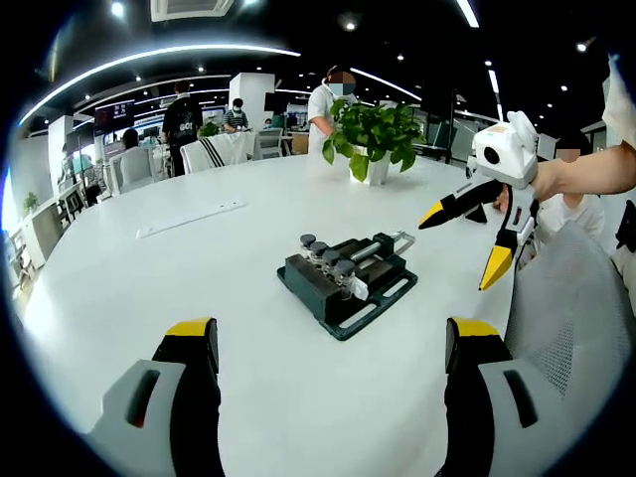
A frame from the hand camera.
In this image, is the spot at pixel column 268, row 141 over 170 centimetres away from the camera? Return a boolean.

true

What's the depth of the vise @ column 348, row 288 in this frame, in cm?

21.1 centimetres

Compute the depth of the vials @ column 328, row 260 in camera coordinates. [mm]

219 millimetres

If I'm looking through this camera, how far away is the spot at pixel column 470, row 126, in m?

4.326 metres

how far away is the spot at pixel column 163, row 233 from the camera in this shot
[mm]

362 millimetres

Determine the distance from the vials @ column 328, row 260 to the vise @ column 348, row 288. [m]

0.036 metres

